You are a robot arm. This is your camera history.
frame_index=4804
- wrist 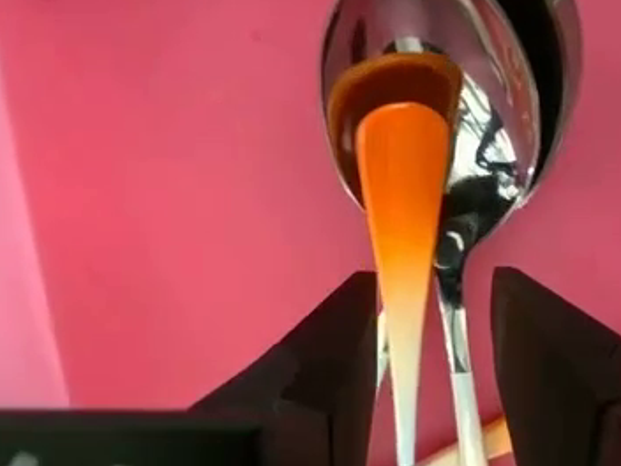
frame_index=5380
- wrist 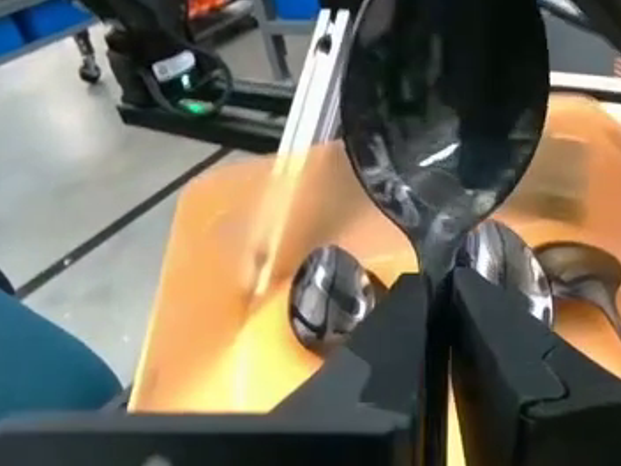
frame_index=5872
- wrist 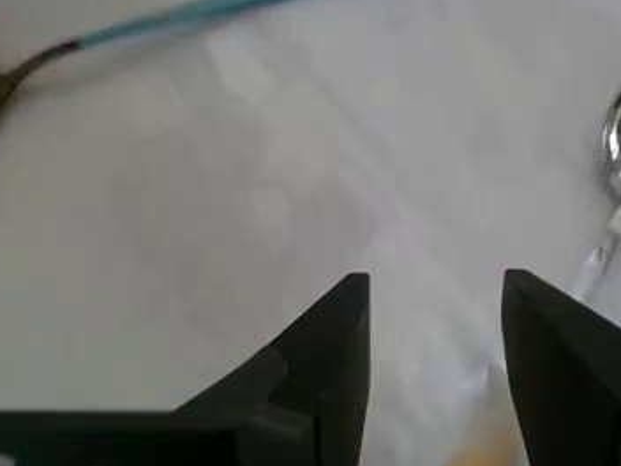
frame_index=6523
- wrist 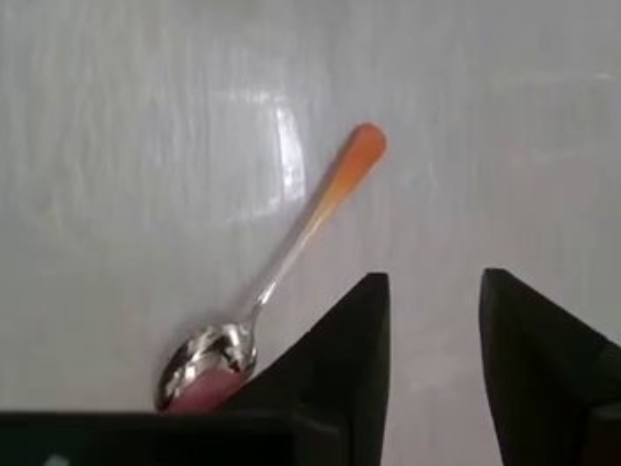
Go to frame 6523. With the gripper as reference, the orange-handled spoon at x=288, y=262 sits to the left.
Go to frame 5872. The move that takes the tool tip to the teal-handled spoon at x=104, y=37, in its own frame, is one hundred nine millimetres to the left, thirty-eight millimetres up and one hundred twenty-one millimetres forward.
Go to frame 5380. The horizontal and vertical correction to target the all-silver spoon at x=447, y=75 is four millimetres to the right and thirty-nine millimetres up.
